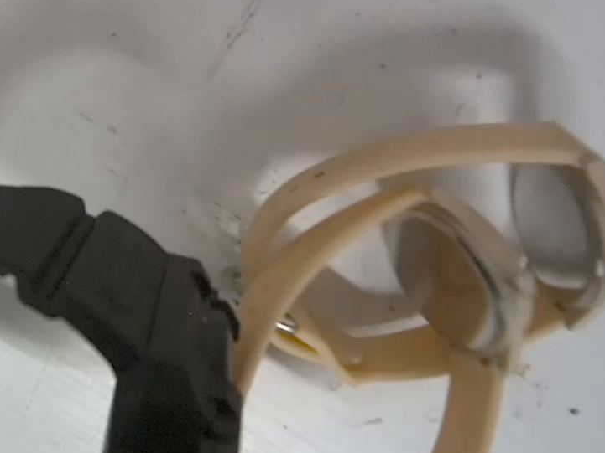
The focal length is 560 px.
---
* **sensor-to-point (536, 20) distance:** 13.6 centimeters
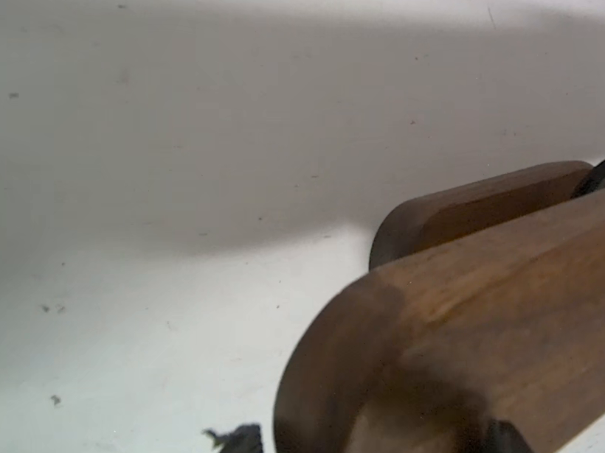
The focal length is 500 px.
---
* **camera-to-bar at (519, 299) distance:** 9.5 centimeters
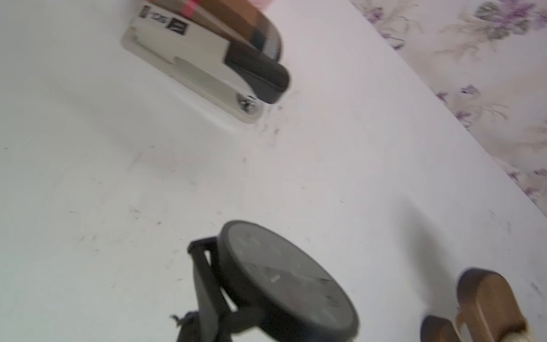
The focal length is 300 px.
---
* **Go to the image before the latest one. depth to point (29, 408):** 14.2 centimeters
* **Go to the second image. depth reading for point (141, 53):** 14.7 centimeters
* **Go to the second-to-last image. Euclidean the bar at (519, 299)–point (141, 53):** 11.9 centimeters
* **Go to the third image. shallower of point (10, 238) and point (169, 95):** point (10, 238)
